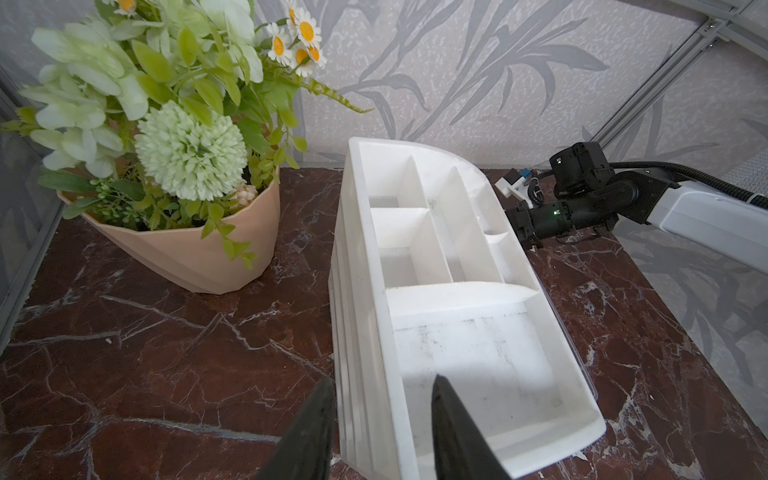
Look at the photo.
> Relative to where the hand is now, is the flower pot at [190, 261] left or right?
left
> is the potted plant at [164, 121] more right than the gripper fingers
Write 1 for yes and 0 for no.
0
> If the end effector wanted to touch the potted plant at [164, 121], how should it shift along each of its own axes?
left 136 mm, up 74 mm, forward 118 mm
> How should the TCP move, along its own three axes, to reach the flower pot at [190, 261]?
left 202 mm, down 60 mm, forward 181 mm
